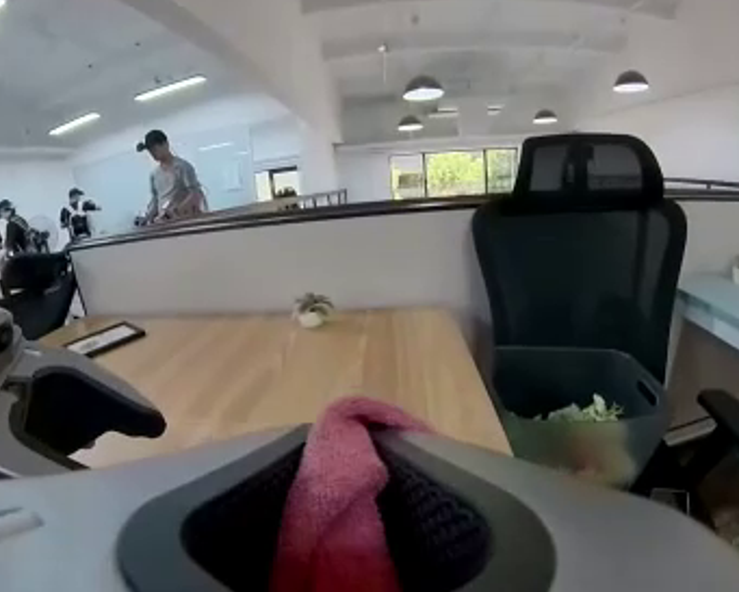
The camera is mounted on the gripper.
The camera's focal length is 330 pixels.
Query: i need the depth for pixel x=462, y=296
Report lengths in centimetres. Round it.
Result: It's 84 cm away.
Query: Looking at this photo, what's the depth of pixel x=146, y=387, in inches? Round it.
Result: It's roughly 21 in from the lens.
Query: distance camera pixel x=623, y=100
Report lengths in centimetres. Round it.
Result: I'd estimate 453 cm.
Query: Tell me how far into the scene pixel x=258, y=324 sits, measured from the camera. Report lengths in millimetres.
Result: Somewhere near 804 mm.
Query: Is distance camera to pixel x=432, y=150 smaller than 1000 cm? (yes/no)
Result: Yes.
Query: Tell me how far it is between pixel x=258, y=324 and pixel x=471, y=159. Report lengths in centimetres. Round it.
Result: approx 585 cm
